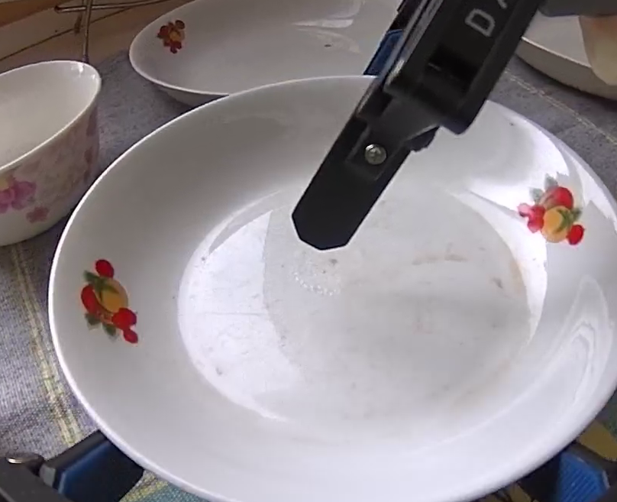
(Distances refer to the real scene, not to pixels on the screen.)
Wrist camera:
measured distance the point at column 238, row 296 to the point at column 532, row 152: 10.7 cm
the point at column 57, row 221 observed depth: 24.2 cm
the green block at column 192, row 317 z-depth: no green block visible
